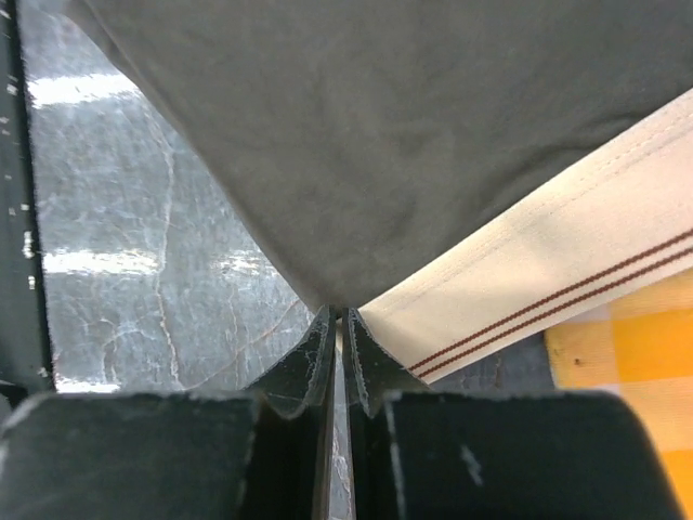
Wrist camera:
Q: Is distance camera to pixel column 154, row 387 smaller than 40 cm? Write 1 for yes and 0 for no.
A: 1
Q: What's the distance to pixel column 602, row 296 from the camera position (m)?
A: 0.131 m.
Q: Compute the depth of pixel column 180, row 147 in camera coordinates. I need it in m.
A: 0.177 m.
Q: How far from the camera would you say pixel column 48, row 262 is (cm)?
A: 20.2 cm.
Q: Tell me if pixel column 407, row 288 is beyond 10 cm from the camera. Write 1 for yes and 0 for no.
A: 1
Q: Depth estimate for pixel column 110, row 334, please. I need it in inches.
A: 7.8 in.
